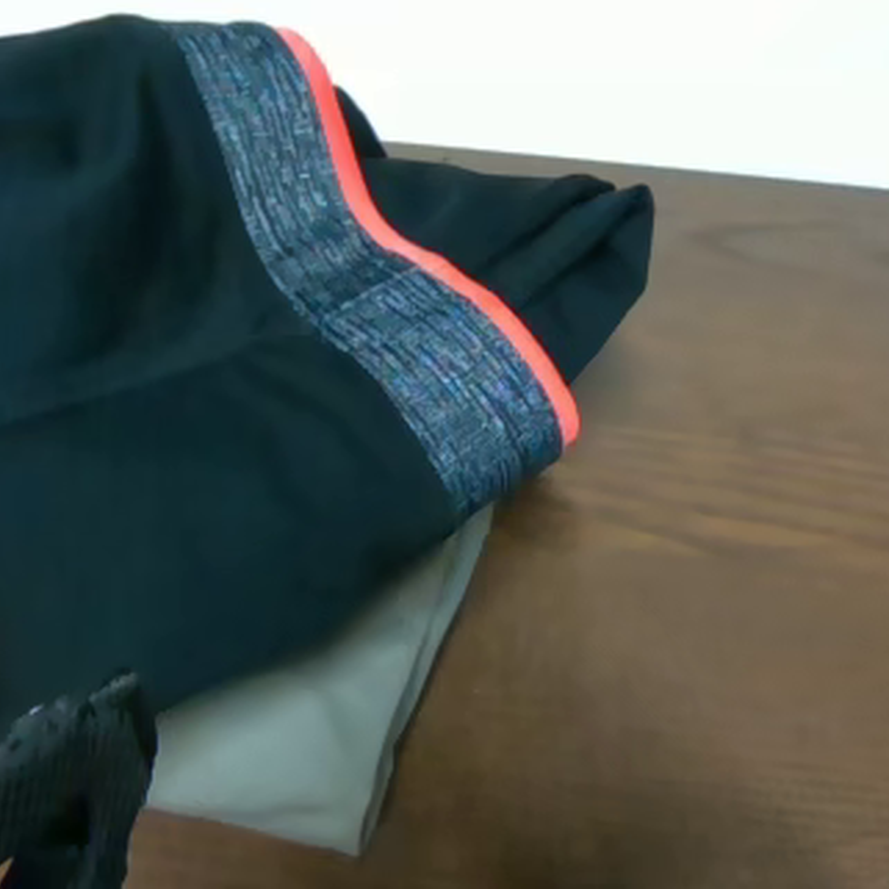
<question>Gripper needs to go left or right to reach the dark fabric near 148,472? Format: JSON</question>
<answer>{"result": "left"}</answer>
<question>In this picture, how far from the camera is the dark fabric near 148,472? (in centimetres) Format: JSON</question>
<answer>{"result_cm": 19.2}</answer>
